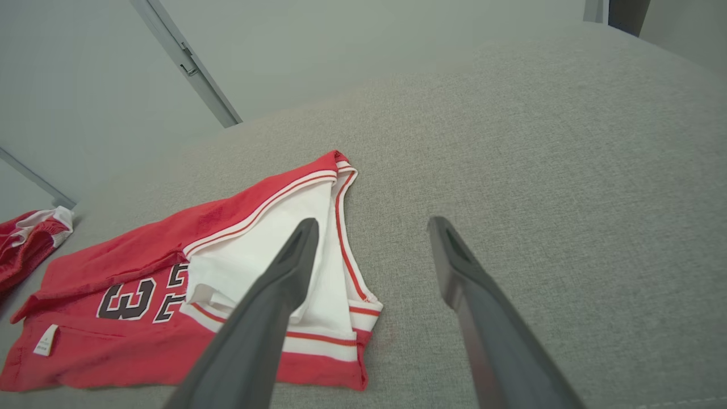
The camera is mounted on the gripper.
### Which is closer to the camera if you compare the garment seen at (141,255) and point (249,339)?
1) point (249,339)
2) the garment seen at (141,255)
1

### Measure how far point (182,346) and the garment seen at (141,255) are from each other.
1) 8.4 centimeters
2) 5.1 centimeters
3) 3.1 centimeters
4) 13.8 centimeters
4

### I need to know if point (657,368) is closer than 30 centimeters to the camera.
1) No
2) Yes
2

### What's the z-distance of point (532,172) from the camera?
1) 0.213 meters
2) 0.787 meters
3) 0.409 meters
1

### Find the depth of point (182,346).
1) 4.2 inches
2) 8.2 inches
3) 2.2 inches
2

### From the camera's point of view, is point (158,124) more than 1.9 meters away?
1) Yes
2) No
2

